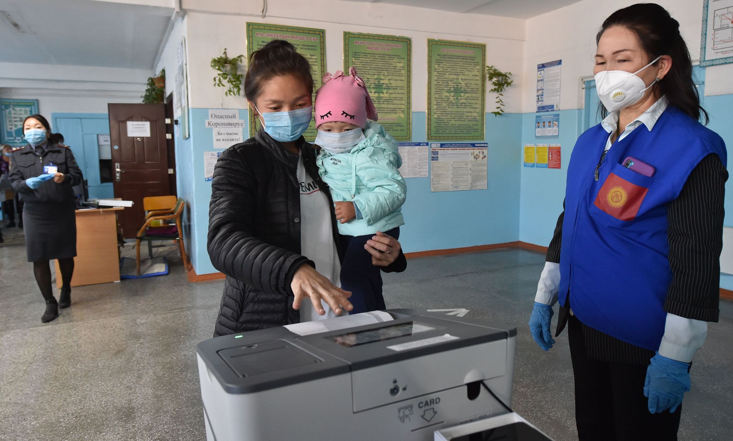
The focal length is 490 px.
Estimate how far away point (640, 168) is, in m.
1.223
